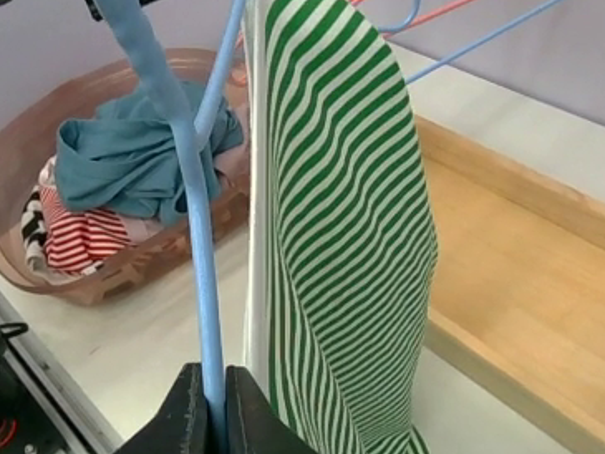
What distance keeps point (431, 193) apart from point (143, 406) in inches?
17.29

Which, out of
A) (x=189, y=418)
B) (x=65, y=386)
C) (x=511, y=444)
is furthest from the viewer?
(x=65, y=386)

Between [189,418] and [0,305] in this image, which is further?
[0,305]

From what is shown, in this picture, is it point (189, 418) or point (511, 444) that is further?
point (511, 444)

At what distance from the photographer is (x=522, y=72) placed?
939 mm

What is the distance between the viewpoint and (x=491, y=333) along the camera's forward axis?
0.699 metres

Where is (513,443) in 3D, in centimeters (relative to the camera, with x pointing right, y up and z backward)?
(19.8, -20.5, -62.1)

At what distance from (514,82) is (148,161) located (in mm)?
524

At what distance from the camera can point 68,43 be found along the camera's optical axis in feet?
2.969

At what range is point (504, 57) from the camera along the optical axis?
3.097 feet

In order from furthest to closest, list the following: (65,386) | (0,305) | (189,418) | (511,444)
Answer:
(0,305) → (65,386) → (511,444) → (189,418)

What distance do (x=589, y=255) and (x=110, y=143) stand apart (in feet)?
1.833

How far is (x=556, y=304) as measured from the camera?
71.4 centimetres

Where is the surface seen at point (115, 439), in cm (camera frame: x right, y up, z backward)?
(-20.3, -23.1, -67.0)

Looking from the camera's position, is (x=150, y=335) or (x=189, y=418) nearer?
(x=189, y=418)

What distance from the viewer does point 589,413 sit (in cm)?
62.9

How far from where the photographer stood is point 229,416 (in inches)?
4.16

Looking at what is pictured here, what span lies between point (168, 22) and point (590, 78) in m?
0.596

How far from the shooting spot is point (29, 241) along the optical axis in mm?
810

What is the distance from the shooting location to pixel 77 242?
76.4cm

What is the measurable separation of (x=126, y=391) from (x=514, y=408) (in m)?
0.409

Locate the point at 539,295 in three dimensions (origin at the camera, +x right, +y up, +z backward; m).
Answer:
(0.251, -0.075, -0.723)

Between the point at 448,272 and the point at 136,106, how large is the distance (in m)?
0.422
